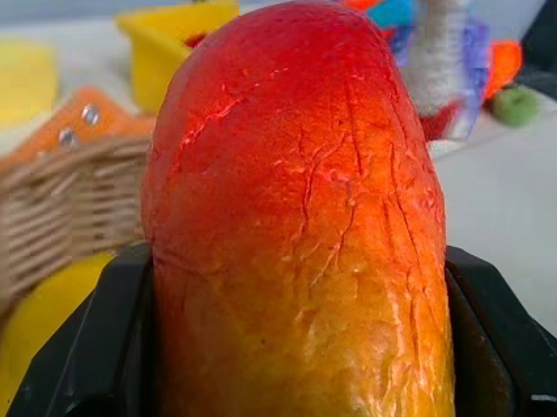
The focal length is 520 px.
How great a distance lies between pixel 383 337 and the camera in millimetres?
63

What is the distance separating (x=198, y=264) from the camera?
0.07 meters

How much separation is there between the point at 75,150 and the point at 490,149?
0.45m

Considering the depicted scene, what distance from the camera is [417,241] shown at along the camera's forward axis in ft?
0.23

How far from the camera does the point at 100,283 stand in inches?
2.89

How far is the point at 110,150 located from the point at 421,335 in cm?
17.1

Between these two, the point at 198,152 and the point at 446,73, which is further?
the point at 446,73

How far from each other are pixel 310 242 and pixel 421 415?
0.03m

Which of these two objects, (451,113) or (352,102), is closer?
(352,102)

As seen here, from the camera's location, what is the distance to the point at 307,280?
2.53 inches

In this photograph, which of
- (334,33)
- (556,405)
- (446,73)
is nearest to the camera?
(556,405)

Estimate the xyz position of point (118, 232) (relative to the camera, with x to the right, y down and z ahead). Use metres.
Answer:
(-0.078, 0.012, 0.247)

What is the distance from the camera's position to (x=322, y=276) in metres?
0.06

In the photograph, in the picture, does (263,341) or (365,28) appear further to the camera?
(365,28)

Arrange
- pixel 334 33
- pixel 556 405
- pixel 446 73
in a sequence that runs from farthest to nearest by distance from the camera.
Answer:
pixel 446 73
pixel 334 33
pixel 556 405

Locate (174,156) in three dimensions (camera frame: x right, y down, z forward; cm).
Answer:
(-1.6, -0.8, 7.8)

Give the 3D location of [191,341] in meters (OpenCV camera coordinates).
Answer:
(-0.011, 0.017, 0.066)

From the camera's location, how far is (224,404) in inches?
2.47

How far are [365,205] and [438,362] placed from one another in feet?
0.07

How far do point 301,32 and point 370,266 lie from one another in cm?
4.0

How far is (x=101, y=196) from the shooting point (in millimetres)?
227

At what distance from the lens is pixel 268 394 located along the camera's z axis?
61mm
